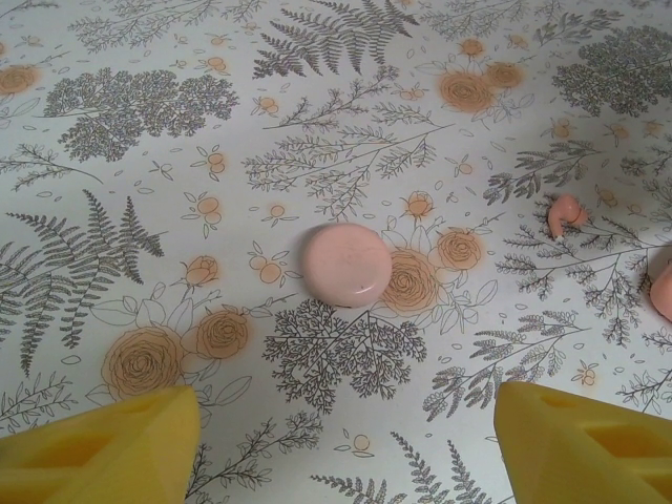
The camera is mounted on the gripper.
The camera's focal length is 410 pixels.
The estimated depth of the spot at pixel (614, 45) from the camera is 36.0 centimeters.
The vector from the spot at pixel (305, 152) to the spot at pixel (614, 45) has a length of 30.4 centimeters.
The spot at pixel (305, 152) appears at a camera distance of 27.9 centimeters.
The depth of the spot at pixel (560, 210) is 26.0 centimeters.
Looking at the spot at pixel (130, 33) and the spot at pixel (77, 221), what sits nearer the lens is the spot at pixel (77, 221).
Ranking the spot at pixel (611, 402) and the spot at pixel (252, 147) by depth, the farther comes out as the spot at pixel (252, 147).
